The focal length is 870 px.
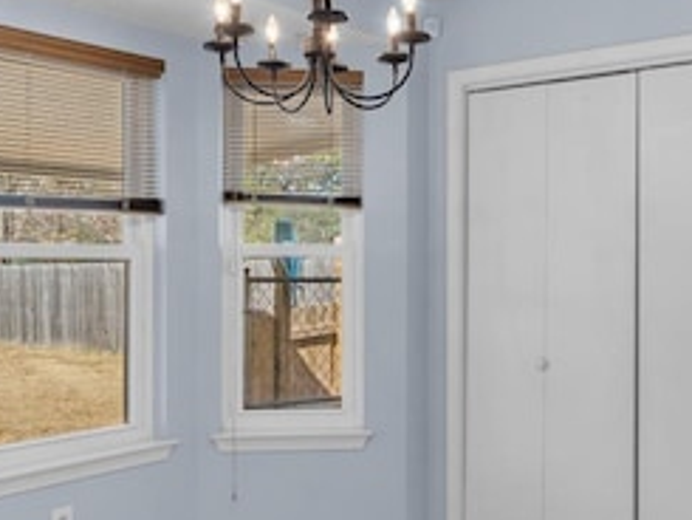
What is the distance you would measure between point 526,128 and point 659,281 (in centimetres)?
84

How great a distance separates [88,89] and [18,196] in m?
0.51

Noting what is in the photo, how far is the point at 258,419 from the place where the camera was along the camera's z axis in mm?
3739

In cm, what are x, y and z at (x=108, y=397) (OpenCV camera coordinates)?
(-93, 54, 351)

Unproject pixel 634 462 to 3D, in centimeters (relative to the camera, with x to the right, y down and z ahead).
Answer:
(112, 79, 333)

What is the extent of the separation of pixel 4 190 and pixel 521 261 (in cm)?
202

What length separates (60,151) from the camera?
328 centimetres

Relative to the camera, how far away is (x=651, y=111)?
329 cm

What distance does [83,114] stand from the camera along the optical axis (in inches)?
132

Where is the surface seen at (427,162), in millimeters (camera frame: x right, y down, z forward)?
(368, -428, 3852)

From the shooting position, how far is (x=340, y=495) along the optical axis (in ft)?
12.3

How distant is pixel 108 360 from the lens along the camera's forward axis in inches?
138

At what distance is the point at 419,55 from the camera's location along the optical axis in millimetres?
3880

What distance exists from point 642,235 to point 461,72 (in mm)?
1065

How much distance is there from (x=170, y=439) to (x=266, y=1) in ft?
5.76

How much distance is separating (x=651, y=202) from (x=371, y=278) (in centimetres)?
119

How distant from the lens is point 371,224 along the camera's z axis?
3.76 m

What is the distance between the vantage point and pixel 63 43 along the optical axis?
3.25m
